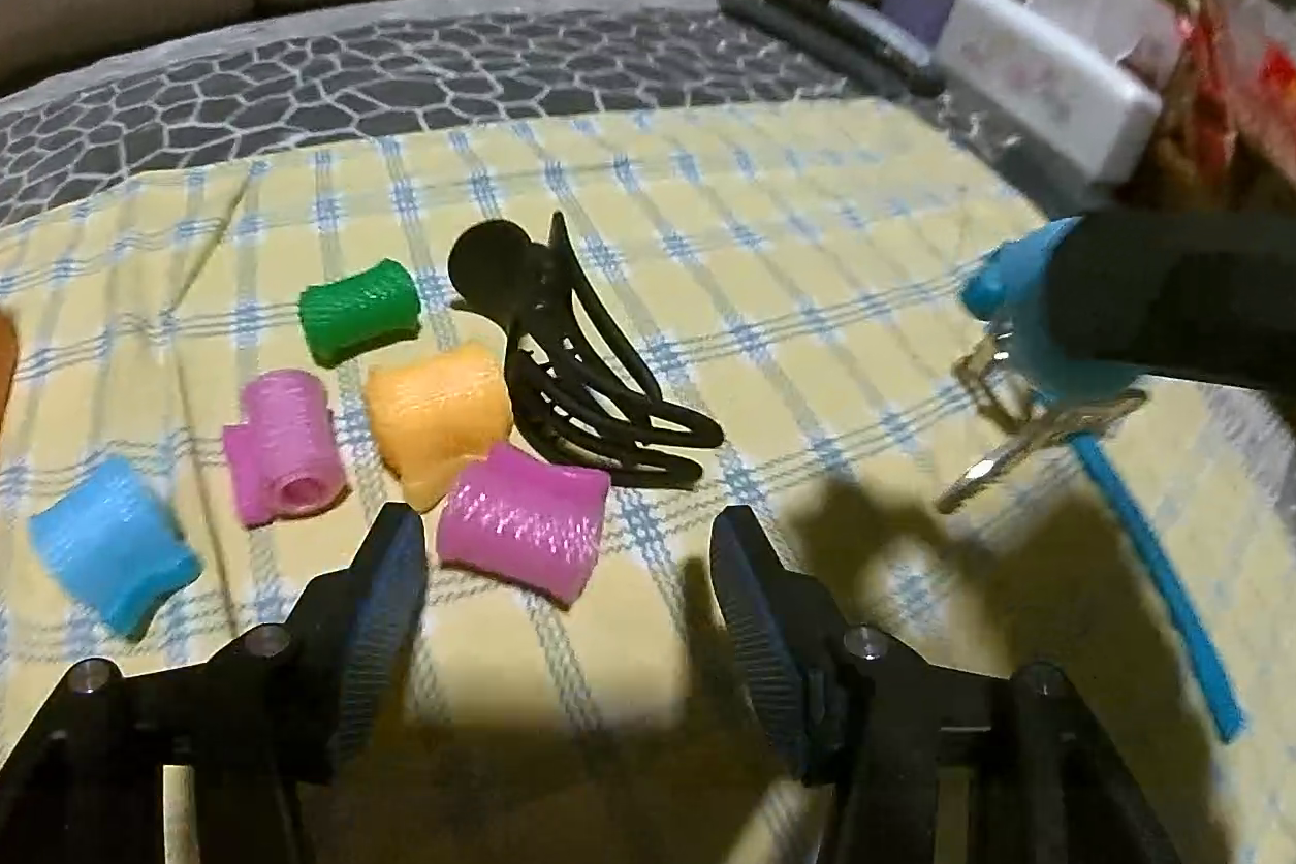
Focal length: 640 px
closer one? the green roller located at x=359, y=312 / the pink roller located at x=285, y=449 The pink roller
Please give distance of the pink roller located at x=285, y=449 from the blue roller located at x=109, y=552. 47 millimetres
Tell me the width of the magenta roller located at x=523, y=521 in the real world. 32 millimetres
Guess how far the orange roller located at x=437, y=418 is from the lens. 136 millimetres
